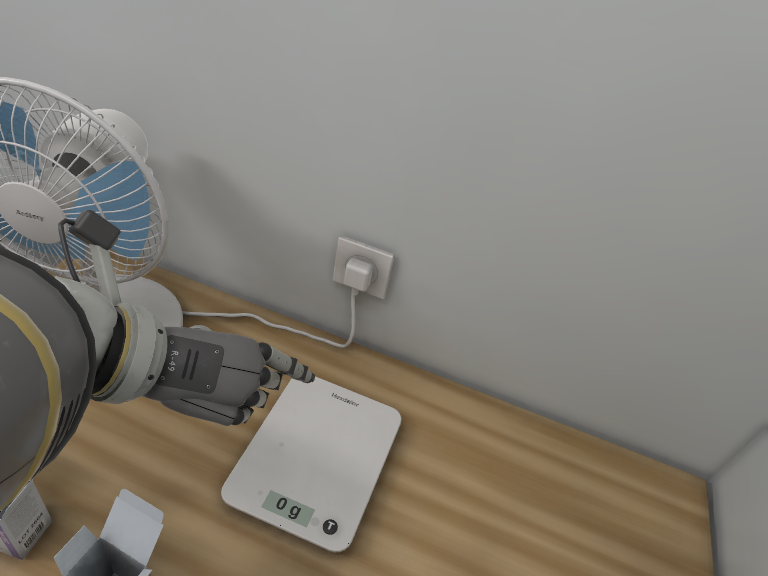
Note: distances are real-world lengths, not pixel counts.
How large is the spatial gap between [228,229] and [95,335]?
1.806 ft

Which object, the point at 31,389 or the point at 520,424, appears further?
the point at 520,424

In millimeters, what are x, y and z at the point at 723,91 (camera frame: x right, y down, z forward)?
(321, -186, 544)

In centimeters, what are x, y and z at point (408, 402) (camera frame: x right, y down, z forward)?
(3.6, 17.0, 85.5)

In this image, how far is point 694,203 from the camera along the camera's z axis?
0.62 meters

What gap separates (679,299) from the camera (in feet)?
2.27

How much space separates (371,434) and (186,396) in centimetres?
42.4

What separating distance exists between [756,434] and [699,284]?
0.26m

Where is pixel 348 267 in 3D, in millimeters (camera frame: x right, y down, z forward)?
(-49, -29, 800)

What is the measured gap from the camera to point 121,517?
55.9 cm

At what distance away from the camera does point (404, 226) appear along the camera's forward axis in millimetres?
766

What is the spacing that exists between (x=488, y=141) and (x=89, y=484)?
0.62m

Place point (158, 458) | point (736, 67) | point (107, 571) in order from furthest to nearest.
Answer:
point (158, 458) > point (107, 571) > point (736, 67)

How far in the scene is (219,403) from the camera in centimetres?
40.7

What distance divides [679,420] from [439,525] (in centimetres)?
37.0

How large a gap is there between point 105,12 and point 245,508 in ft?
2.09

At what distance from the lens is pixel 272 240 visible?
865 millimetres

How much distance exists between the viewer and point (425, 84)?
0.64m

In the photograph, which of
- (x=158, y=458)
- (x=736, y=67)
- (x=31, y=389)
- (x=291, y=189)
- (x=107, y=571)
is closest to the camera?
(x=31, y=389)

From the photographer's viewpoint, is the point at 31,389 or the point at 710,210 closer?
the point at 31,389

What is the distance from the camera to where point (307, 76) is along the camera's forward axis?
2.239 feet

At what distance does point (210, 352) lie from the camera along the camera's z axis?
15.76 inches

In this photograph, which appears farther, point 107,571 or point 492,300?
point 492,300
